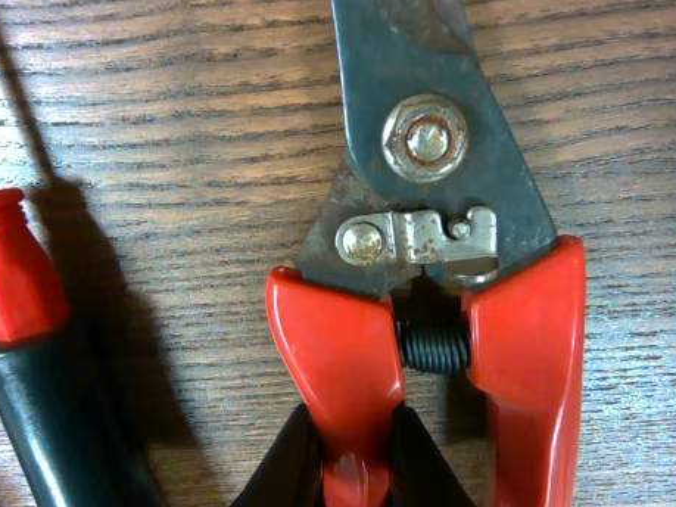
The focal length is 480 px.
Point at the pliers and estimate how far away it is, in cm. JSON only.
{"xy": [426, 202], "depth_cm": 7.3}
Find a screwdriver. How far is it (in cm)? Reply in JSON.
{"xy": [86, 469], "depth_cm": 8.1}
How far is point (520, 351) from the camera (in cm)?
7.6
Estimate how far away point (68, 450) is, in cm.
7.9
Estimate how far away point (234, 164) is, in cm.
8.2
